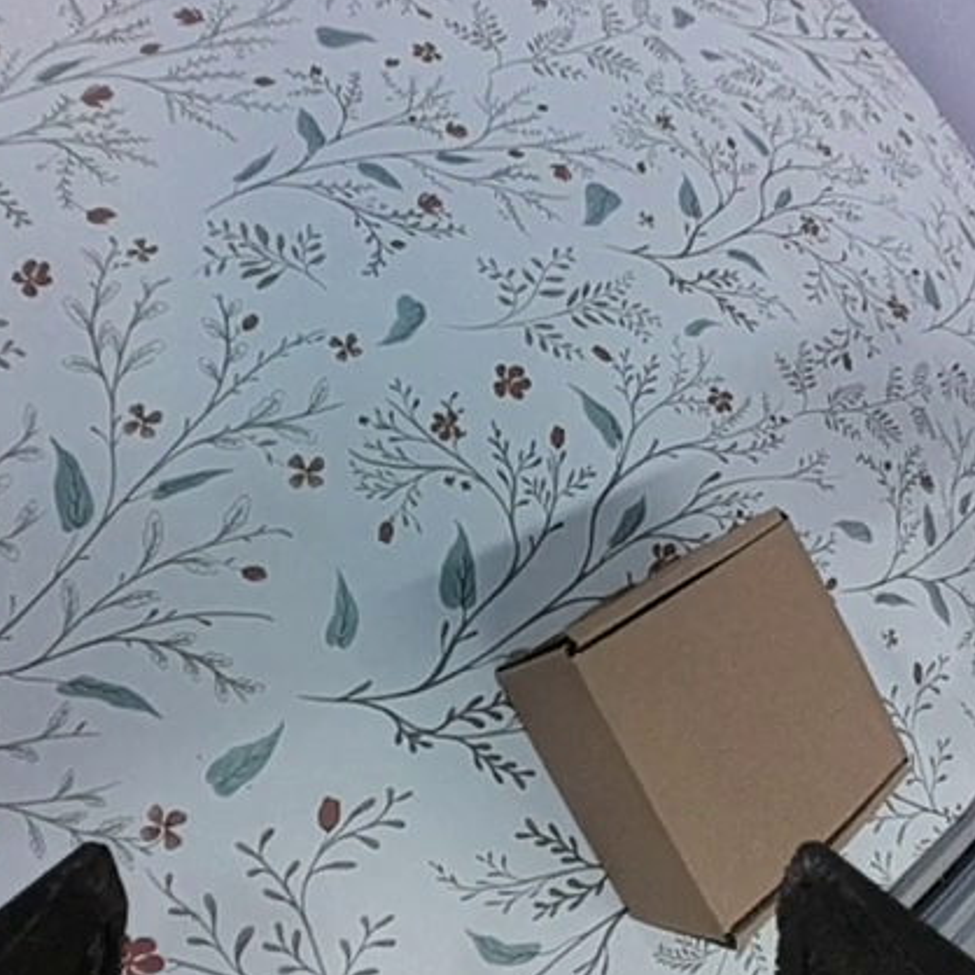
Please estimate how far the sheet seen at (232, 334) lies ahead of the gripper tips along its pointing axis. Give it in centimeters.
approx. 22.8 centimeters
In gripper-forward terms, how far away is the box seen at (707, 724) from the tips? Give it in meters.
approx. 0.116 meters
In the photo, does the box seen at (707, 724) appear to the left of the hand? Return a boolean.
false
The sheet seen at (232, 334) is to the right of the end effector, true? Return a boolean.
false
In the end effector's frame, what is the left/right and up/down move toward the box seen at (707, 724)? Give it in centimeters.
right by 7.8 centimeters; down by 7.3 centimeters
